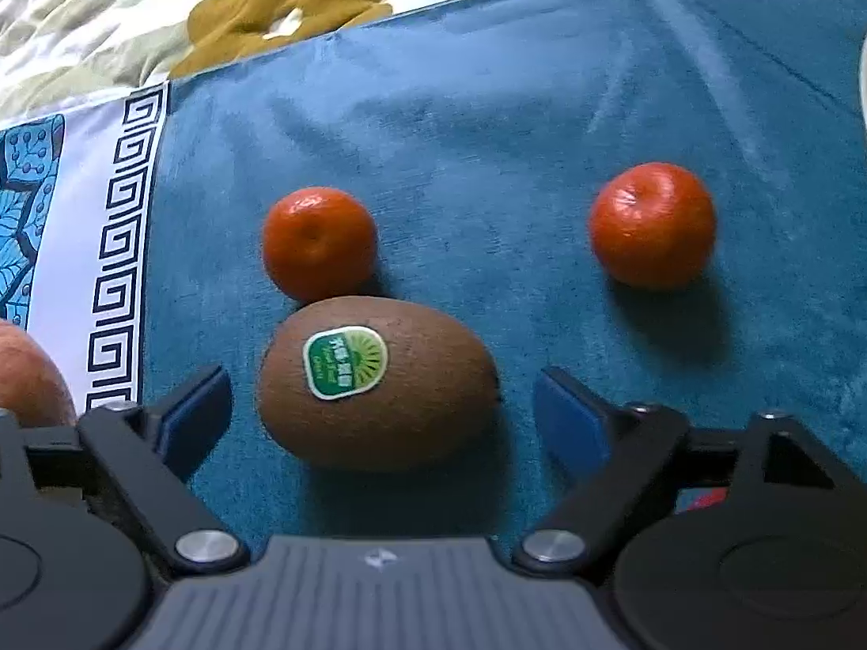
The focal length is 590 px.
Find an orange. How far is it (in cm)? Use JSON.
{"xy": [319, 239], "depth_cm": 17.6}
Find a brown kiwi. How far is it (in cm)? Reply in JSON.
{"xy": [416, 407], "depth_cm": 13.5}
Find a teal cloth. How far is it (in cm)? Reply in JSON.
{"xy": [478, 122], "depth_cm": 21.7}
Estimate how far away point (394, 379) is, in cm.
13.6
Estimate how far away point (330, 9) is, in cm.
56.6
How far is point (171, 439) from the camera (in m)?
0.098
